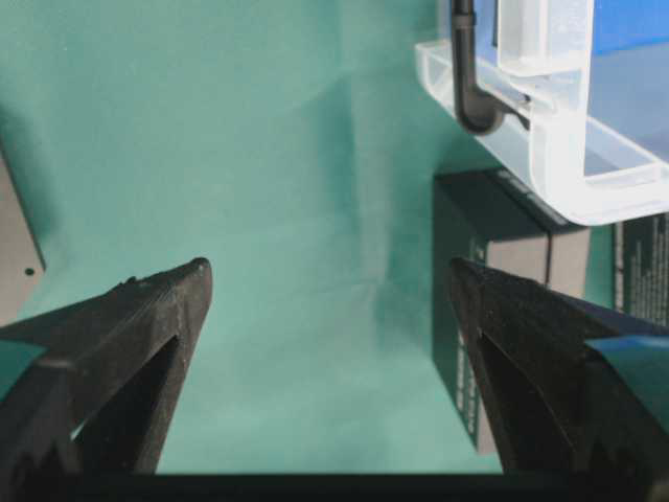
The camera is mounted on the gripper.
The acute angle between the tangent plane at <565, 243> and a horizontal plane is 3°.
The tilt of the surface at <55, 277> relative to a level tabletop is 0°.
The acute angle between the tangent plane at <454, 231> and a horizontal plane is 89°.
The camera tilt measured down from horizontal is 60°.
